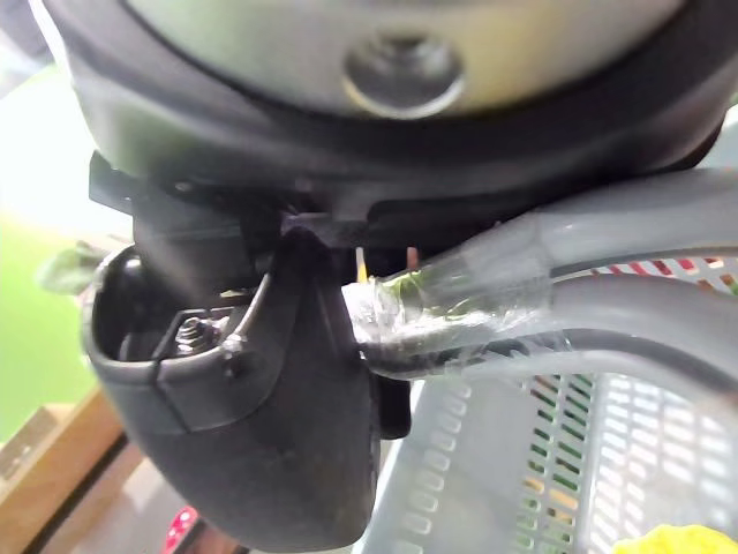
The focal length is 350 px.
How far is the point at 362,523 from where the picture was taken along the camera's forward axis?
0.089 metres

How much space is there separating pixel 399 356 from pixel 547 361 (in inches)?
1.21

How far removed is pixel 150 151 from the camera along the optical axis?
0.058 metres

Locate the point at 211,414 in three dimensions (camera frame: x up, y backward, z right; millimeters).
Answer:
(-21, -55, -26)

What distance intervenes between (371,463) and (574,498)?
0.889ft

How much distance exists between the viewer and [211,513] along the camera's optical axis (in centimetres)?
6.8

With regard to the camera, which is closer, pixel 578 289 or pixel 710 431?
pixel 578 289

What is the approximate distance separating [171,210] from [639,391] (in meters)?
0.349

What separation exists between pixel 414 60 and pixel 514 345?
0.052 meters

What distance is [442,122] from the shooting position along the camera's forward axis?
0.177 ft

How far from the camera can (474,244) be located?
0.067 m

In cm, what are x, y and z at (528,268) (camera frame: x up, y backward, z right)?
(0.3, -6.3, 2.8)

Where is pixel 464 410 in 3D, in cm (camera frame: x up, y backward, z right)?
(-9.4, -25.6, 6.5)

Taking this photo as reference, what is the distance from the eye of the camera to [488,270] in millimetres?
66

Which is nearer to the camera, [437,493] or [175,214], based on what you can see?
[175,214]

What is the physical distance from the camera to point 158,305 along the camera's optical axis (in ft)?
0.218

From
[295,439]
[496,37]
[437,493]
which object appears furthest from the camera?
[437,493]

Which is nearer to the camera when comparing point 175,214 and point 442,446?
point 175,214

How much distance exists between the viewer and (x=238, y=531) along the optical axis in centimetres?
7.3

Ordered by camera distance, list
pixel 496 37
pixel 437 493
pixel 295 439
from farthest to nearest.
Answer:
pixel 437 493
pixel 295 439
pixel 496 37

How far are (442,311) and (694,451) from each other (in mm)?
290

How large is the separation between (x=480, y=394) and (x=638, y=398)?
0.133m

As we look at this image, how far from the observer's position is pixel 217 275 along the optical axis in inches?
2.48
